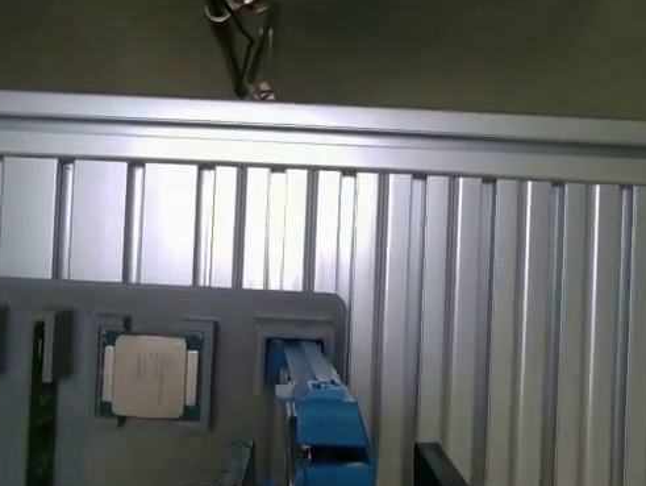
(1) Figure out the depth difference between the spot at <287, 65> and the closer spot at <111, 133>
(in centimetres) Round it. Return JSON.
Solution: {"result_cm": 83}
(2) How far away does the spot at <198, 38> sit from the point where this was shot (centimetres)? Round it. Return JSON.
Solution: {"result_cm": 111}
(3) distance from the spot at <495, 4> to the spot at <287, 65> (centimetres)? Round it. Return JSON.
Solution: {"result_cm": 48}
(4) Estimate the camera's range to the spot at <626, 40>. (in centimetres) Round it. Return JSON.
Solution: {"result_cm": 120}
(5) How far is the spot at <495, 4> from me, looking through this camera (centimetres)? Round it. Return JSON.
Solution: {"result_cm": 117}
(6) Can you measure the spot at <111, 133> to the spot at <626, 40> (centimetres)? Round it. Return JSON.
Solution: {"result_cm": 128}
